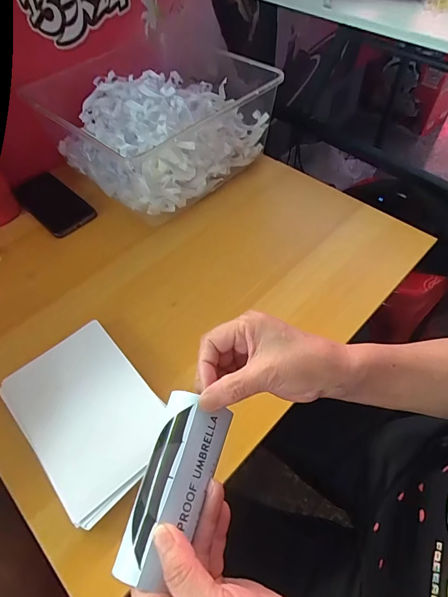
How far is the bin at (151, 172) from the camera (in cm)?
60.4
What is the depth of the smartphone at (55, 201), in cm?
59.5
